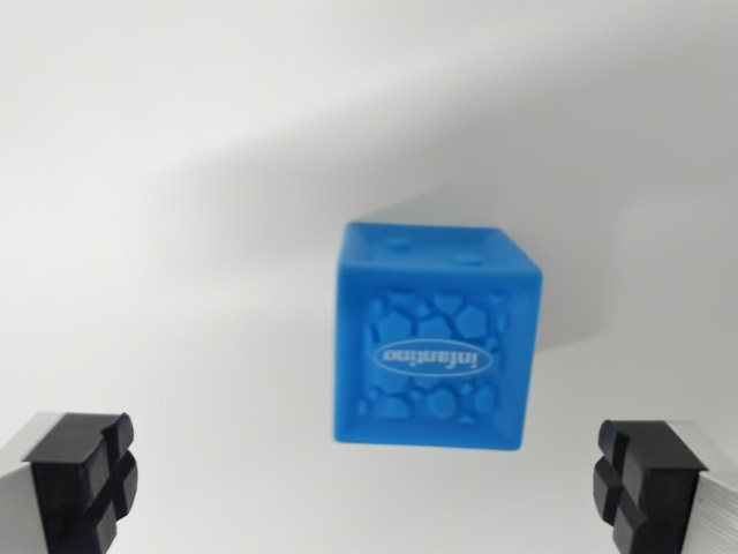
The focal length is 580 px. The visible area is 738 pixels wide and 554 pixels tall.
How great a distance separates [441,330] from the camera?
158 millimetres

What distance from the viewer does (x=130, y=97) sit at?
188 millimetres

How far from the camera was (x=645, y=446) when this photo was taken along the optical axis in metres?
0.097

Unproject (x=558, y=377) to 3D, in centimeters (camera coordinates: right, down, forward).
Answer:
(6.8, 3.7, 22.0)

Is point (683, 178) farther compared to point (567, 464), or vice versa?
point (567, 464)

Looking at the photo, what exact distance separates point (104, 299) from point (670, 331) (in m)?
0.205

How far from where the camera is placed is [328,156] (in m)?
0.194

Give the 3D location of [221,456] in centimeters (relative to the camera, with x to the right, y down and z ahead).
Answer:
(-6.1, 6.9, 23.0)

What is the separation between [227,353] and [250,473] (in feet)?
0.171

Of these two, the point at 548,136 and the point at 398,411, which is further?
the point at 548,136

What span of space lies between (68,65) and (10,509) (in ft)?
0.488

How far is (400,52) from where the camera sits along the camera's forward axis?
184mm

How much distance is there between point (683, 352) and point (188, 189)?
7.34 inches

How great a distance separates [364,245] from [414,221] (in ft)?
0.100

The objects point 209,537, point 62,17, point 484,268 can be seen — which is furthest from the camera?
point 209,537

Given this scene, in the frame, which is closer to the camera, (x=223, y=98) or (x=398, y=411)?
(x=398, y=411)

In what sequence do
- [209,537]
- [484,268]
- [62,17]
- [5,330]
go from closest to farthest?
[484,268] → [62,17] → [5,330] → [209,537]

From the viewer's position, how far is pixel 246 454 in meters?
0.229

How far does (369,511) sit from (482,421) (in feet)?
0.315

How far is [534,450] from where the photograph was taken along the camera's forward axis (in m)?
0.230

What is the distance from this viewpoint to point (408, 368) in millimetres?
161

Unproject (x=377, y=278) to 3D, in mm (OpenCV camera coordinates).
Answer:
(0, 0, 153)

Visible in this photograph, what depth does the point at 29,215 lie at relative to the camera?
200mm
